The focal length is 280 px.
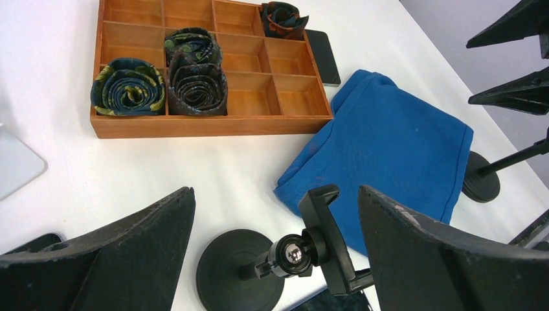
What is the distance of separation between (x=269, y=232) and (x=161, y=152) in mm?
191

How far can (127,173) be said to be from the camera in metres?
0.371

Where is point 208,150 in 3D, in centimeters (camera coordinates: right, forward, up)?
(-10.6, 42.1, 0.9)

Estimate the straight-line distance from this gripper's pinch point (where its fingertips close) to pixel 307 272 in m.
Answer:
0.091

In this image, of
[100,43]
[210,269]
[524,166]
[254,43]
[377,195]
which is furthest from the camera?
[524,166]

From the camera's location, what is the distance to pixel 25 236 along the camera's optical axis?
1.009ft

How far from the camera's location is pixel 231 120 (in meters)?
0.404

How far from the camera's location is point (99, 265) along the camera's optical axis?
0.069 m

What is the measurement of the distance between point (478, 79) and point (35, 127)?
967 mm

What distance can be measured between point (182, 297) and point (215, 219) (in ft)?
0.326

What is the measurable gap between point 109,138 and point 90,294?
1.226 feet

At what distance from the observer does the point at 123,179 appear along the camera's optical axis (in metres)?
0.366

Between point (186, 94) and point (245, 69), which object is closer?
point (186, 94)

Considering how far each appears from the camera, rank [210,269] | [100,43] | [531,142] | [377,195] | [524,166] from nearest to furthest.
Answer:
[377,195] < [210,269] < [100,43] < [524,166] < [531,142]

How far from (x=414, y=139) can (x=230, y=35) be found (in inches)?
14.80

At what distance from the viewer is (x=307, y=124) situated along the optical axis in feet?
1.502

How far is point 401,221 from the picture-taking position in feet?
0.312

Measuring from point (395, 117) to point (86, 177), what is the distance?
49.8 centimetres

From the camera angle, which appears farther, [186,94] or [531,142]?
[531,142]

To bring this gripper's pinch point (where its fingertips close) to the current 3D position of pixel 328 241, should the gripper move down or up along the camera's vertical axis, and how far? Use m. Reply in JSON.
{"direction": "down", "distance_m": 0.039}

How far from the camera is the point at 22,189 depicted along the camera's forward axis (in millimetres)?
326

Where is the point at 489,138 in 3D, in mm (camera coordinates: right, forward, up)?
(497, 655, 43)

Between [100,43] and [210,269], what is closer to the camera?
[210,269]

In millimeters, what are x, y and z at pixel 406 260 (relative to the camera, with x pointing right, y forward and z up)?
(42, 92, -34)

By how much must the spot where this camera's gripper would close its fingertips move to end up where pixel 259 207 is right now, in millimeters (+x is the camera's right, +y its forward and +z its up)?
(-26, 257, -56)

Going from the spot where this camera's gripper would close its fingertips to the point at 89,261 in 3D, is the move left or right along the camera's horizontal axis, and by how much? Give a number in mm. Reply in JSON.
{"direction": "left", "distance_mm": 43}

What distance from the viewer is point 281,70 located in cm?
53.6
